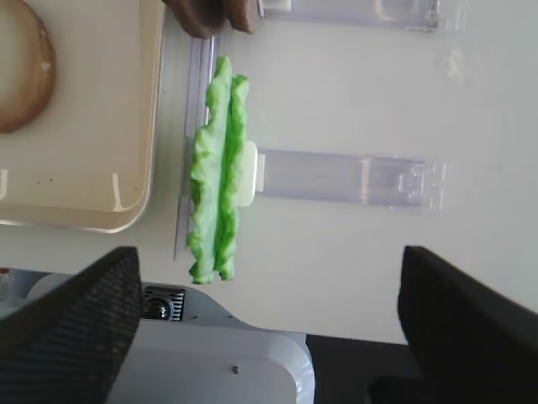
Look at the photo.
What distance along the pointing axis separates the jaws from the tray at (76, 168)? Round it.
Answer:
18 centimeters
Does aligning the hand with the tray at (76, 168) involve moving right?
Answer:
Nope
